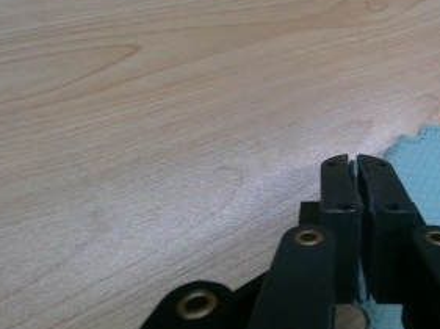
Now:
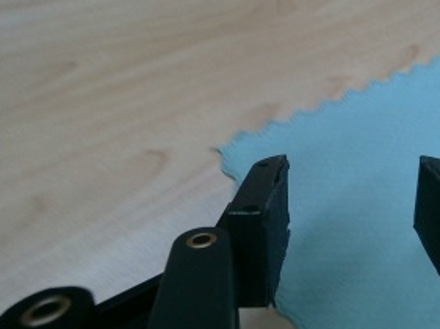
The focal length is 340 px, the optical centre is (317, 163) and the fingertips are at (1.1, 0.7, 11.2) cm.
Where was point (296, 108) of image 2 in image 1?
[393, 130]
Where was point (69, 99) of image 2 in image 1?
[133, 91]
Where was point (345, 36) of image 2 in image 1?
out of view
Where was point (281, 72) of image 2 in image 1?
[373, 83]
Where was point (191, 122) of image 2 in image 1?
[274, 135]
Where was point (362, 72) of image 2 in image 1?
out of view
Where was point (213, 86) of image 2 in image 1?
[298, 92]
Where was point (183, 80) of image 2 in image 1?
[264, 81]
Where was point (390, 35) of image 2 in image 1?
out of view
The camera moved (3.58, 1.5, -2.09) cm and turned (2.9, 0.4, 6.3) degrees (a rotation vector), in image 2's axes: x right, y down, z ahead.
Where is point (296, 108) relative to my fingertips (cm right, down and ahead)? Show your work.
In image 1: (393, 130)
Lens distortion: small
Corrected for the turn = (393, 130) rotated by (-2.9, -0.4, -6.3) degrees = (387, 139)
Disparity in x = 387 - 296 = 91 px
Pixels from centre = 387 - 317 = 70 px
Depth = (focal length * move right - pixels from centre * move ahead) / disparity = (340 * 3.58 - 70 * (-2.09)) / 91 = (1217.2 - (-146.3)) / 91 = 1363.5 / 91 = 15.0 cm
Right of the camera = (x - centre x) * depth / focal length = (296 - 317) * 15.0 / 340 = -0.9 cm
Down from the camera = (y - centre y) * depth / focal length = (108 - 163) * 15.0 / 340 = -2.4 cm
From the fingertips = (right, down, depth) - fingertips = (-0.9, -2.4, 15.0) - (1.1, 0.7, 11.2) = (-2.0, -3.1, 3.8) cm
Is that point where the fingertips would close? no
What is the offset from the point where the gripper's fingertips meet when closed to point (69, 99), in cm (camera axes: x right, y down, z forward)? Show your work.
In image 1: (133, 91)
Lens distortion: small
Corrected for the turn = (133, 91) rotated by (-2.9, -0.4, -6.3) degrees = (126, 129)
Disparity in x = 126 - 69 = 57 px
Pixels from centre = 126 - 317 = -191 px
Depth = (focal length * move right - pixels from centre * move ahead) / disparity = (340 * 3.58 - (-191) * (-2.09)) / 57 = (1217.2 - 399.19) / 57 = 818.01 / 57 = 14.4 cm
Right of the camera = (x - centre x) * depth / focal length = (69 - 317) * 14.4 / 340 = -10.5 cm
Down from the camera = (y - centre y) * depth / focal length = (99 - 163) * 14.4 / 340 = -2.7 cm
From the fingertips = (right, down, depth) - fingertips = (-10.5, -2.7, 14.4) - (1.1, 0.7, 11.2) = (-11.6, -3.4, 3.2) cm
Is that point where the fingertips would close? no
